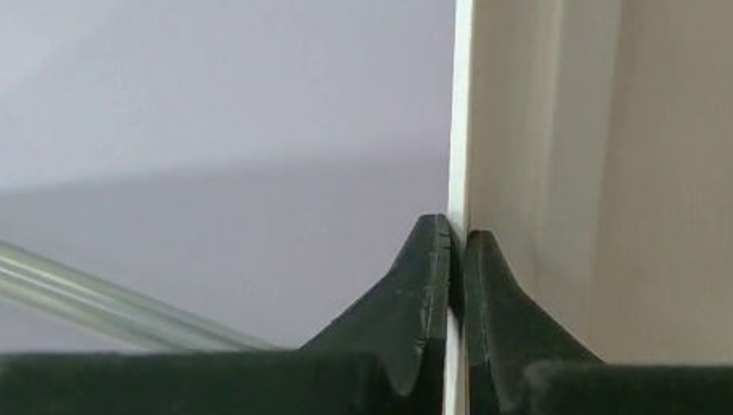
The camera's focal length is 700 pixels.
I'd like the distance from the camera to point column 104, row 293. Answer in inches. Point column 104, row 293 sits about 26.7 in away.
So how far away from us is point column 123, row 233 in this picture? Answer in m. The depth is 0.658 m.
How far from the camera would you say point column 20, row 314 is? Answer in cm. It's 65.4 cm away.
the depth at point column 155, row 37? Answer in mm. About 560 mm from the camera.
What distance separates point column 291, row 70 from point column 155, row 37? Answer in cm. That's roughly 10.8 cm.
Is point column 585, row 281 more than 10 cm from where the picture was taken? yes
